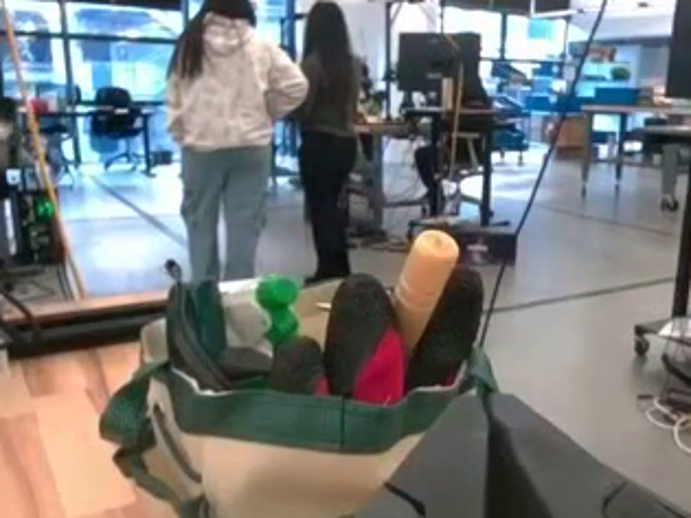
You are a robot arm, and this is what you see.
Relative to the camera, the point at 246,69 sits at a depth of 3.252 m.
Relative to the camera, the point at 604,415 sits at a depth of 2.476 m.
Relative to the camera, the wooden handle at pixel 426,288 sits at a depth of 0.267 m.
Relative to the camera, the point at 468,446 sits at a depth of 0.083 m.
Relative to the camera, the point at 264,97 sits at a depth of 3.341 m.
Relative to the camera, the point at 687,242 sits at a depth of 3.085 m.
